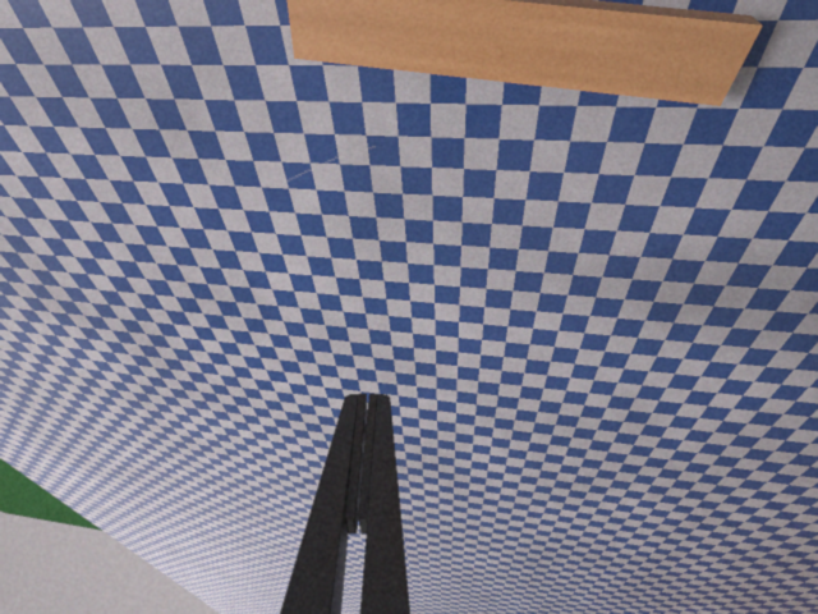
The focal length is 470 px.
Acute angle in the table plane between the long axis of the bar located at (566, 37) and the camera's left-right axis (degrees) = 3
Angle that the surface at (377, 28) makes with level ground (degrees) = 0
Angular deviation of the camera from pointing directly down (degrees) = 47
